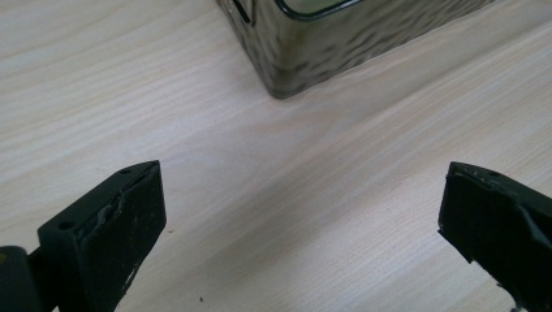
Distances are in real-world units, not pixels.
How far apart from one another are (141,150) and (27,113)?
0.071m

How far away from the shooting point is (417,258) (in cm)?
16.5

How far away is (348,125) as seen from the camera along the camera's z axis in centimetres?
18.4

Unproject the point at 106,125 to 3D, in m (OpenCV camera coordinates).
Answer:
(-0.103, -0.019, 0.170)

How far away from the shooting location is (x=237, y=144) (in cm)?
17.5

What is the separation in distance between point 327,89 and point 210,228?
11.6cm

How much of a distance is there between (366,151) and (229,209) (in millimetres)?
93

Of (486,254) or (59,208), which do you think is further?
(59,208)

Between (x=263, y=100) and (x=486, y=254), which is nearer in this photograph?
(x=486, y=254)

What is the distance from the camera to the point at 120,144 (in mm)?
168

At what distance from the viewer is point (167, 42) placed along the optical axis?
0.617 feet

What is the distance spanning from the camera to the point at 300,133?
0.180 m

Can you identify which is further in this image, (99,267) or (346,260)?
(346,260)

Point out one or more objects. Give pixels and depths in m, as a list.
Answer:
- tray (306, 44): 0.131 m

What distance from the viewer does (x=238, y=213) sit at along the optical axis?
0.538 feet

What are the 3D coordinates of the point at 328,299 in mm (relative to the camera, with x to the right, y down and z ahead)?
(29, 79, 156)

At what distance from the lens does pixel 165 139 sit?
0.562 ft

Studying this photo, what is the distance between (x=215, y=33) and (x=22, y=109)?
0.415 ft
